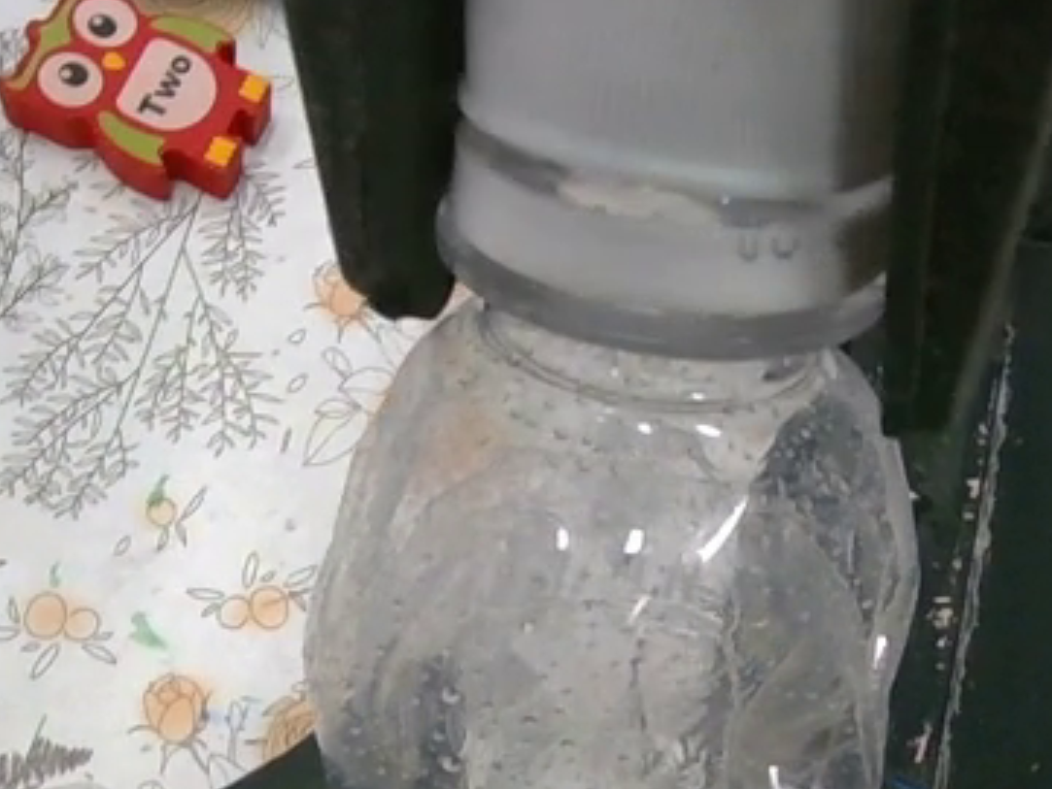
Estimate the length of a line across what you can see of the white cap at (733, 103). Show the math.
Actual span ≈ 2.5 cm
Edges: (466, 76), (892, 120)
Apparent span = √((892 - 466)² + (120 - 76)²) = 428 px
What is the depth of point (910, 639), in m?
0.40
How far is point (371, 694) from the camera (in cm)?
8.5
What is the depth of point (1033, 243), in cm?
45.5
